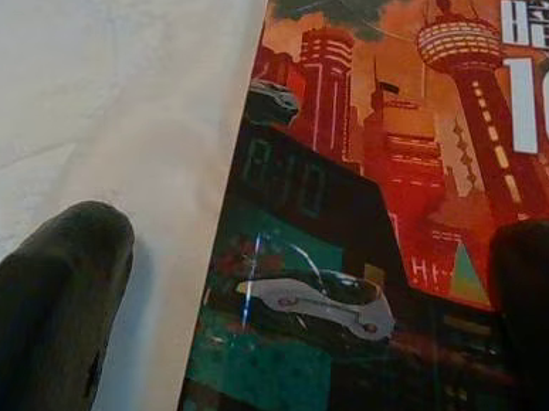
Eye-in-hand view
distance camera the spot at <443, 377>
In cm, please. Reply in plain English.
Measured from the camera, the spot at <443, 377> is 9.1 cm away.

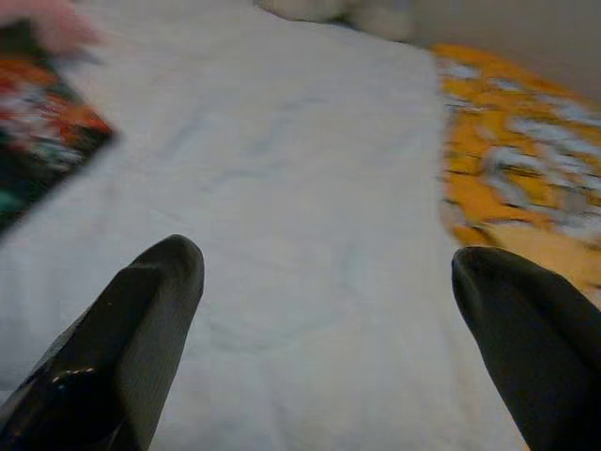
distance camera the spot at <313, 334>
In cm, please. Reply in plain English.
Measured from the camera, the spot at <313, 334> is 32.1 cm away.

